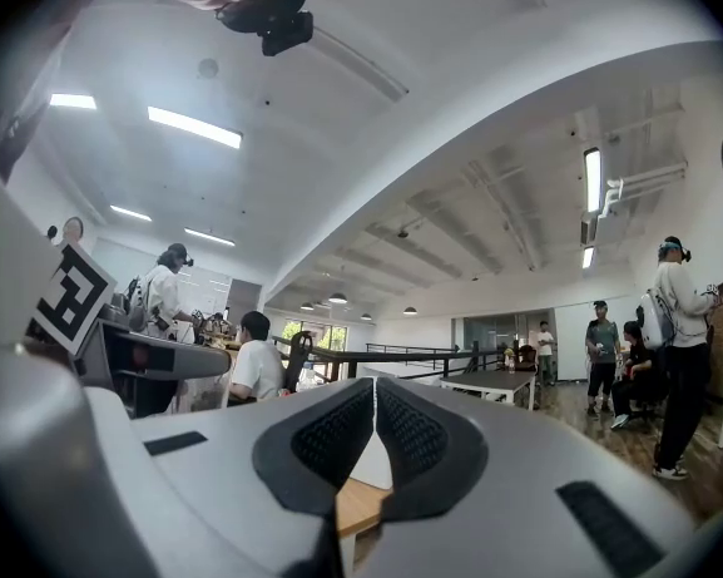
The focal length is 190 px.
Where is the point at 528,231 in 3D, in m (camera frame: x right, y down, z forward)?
(3.614, -1.256, 3.130)

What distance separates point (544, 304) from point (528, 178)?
4.083m

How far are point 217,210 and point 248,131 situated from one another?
2.772 m

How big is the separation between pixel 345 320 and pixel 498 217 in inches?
232.47

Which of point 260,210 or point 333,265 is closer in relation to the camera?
point 260,210

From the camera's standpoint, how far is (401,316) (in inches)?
289.96

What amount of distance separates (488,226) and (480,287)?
2927 mm

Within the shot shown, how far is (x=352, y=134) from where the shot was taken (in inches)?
83.51

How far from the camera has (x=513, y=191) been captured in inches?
91.91

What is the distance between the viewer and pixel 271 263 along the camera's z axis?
5.369 m

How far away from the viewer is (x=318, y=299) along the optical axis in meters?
7.085

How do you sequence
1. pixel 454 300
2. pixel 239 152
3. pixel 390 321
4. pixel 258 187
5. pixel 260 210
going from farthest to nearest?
pixel 390 321 → pixel 454 300 → pixel 260 210 → pixel 258 187 → pixel 239 152

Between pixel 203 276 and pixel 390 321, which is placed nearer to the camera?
pixel 203 276

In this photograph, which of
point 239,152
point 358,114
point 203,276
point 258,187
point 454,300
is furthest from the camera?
point 454,300

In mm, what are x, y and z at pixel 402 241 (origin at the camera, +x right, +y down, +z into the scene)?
(1097, -1275, 4850)

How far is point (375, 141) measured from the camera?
5.663ft

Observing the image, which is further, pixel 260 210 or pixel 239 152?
pixel 260 210

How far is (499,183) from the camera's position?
7.473 ft

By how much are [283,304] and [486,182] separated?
6.787 meters

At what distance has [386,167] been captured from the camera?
1.324 m

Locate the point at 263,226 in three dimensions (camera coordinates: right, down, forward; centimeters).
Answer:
(-261.2, -164.6, 460.4)

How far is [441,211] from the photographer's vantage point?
338.7 cm

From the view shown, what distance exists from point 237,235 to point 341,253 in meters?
3.193
